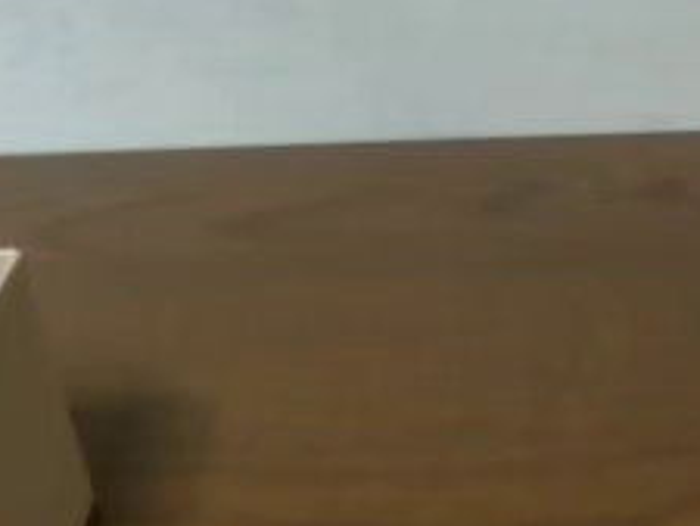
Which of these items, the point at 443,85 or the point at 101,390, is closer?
the point at 101,390

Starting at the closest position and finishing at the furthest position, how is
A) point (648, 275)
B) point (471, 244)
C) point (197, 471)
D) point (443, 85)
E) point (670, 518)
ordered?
1. point (670, 518)
2. point (197, 471)
3. point (648, 275)
4. point (471, 244)
5. point (443, 85)

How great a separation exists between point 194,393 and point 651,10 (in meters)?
0.331

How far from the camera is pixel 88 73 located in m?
0.613

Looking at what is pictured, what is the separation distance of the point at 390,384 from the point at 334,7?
0.829 feet

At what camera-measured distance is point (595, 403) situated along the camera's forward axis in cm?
38.5

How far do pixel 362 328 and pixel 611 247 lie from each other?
134 millimetres

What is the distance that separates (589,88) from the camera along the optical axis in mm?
582

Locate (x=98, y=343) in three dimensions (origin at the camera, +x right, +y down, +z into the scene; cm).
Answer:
(-10.8, 3.6, 46.0)

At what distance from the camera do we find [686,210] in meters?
0.510

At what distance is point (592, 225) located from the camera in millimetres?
507

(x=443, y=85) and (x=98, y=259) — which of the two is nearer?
(x=98, y=259)

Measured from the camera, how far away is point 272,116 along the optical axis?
2.013 ft

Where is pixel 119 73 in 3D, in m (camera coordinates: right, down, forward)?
(-0.131, -0.111, 0.610)

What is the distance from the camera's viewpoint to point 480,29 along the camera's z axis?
57.0 cm

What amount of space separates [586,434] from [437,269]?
139 mm

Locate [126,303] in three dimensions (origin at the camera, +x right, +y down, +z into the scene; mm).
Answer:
(-102, 19, 487)

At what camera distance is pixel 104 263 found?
1.712ft

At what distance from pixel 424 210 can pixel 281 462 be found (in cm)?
20.1

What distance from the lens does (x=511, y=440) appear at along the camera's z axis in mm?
372

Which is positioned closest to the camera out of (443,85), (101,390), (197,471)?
(197,471)

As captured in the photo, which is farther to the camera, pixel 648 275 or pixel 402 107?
pixel 402 107

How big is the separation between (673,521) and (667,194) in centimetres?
24.3
